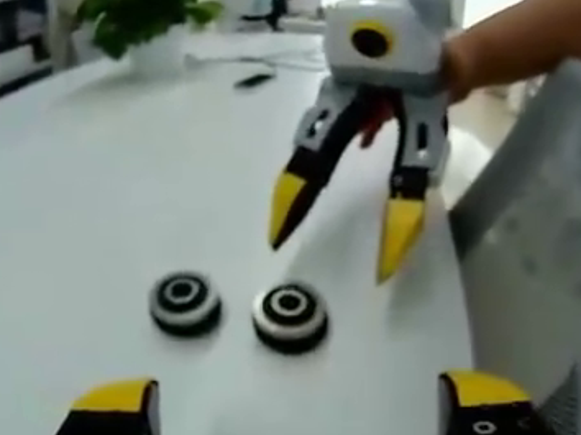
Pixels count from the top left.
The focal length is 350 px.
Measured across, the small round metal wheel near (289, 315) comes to 41 millimeters.
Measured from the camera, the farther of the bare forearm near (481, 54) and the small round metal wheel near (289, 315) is the bare forearm.
